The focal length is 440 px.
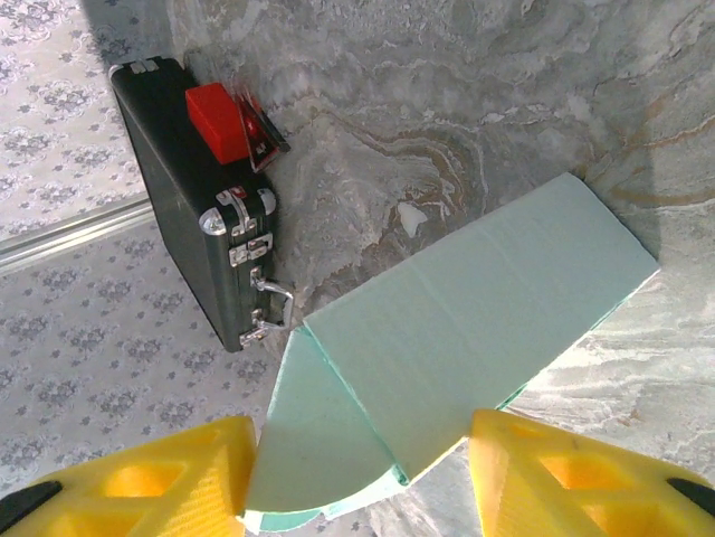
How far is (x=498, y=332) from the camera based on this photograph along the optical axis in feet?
0.36

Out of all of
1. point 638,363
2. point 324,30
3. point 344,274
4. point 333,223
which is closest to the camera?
point 638,363

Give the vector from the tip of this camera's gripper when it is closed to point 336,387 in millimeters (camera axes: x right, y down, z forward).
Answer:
(-6, -10, 2)

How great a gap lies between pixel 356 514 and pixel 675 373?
24.84 inches

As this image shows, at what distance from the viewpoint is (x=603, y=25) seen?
0.375 ft

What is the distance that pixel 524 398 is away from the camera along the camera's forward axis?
21.1 centimetres

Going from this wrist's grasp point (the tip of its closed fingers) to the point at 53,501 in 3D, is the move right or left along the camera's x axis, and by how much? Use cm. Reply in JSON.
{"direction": "left", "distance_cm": 4.4}

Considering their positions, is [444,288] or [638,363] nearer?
[444,288]

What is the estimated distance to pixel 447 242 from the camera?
0.396 ft

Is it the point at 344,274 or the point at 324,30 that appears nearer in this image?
the point at 324,30

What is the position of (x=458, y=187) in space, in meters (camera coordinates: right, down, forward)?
(0.042, -0.035, 0.186)

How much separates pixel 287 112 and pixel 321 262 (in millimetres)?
118

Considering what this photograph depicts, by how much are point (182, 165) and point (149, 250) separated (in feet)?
1.58

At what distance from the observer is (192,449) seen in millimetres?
75

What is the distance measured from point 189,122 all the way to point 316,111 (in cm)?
17.0

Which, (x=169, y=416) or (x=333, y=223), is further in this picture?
(x=169, y=416)

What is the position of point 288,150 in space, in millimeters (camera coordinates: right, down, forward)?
(-49, -83, 304)

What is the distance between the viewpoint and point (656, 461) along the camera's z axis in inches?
2.68

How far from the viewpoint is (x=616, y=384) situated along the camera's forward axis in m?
0.16

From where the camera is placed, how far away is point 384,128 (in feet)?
0.69

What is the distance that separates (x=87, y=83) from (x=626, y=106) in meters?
0.62

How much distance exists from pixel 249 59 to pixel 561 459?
306mm

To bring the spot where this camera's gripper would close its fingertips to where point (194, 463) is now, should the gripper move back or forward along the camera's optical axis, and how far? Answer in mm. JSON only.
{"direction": "back", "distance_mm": 24}

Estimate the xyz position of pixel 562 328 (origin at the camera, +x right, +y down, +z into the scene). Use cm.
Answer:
(5.3, 1.6, 11.4)

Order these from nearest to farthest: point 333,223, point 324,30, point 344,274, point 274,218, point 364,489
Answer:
point 364,489, point 324,30, point 333,223, point 344,274, point 274,218

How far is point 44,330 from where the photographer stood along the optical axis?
676mm

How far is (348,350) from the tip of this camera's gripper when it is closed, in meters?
0.02
